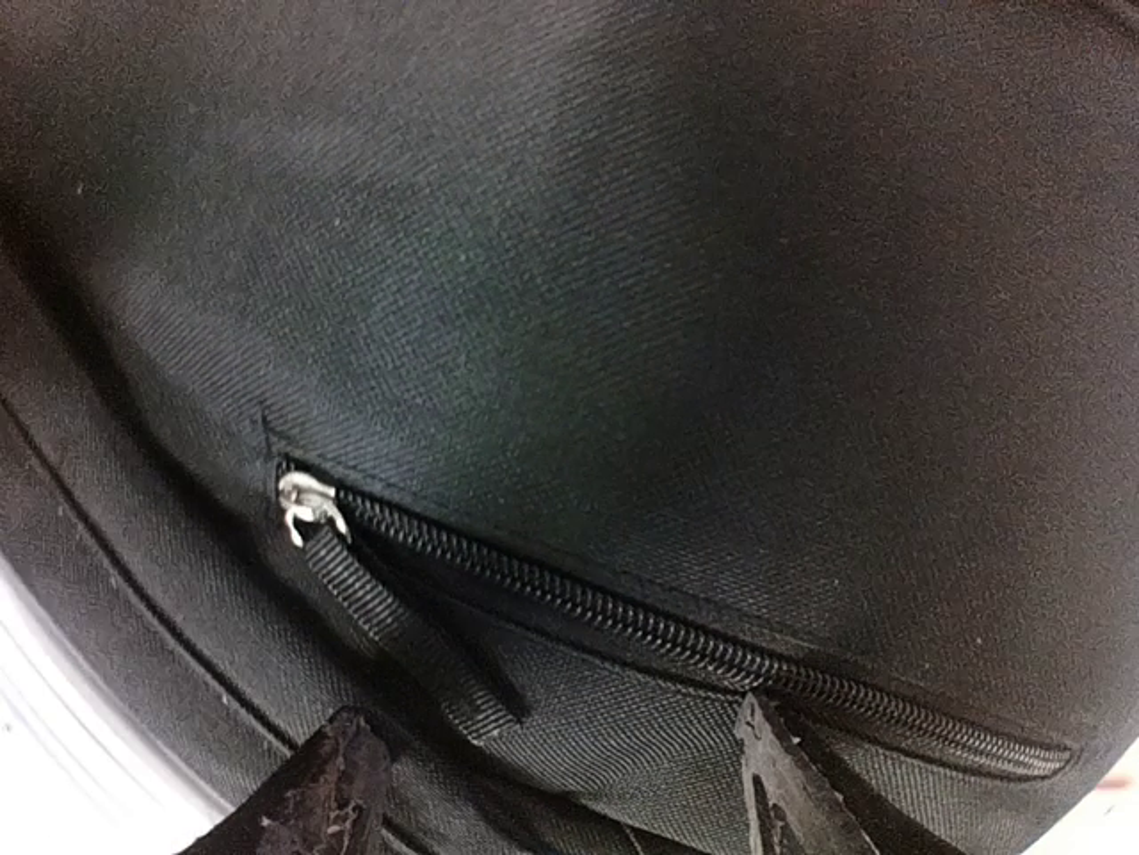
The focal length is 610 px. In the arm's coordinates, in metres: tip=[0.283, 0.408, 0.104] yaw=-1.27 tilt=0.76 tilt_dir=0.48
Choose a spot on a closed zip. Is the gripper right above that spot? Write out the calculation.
Closed zip: pixel (677, 633)
Where the gripper would land: (590, 744)
Error right in the image ~ 0.016 m
Error up in the image ~ 0.020 m
Image right, in the arm's axes = (cos(yaw), sin(yaw)) = (cos(-1.27), sin(-1.27)) = (0.296, -0.955)
Image up, in the arm's axes = (-sin(yaw), cos(yaw)) = (0.955, 0.296)
Move = error right * image right + error up * image up = 0.016 * (0.296, -0.955) + 0.020 * (0.955, 0.296) = (0.024, -0.009) m
Target = tip + move = (0.283, 0.408) + (0.024, -0.009) = (0.307, 0.399) m
Length of the move = sqrt(0.024**2 + (-0.009)**2) = 0.026 m
Lined up (within 0.02 m)? 0.026 >= 0.02, so no
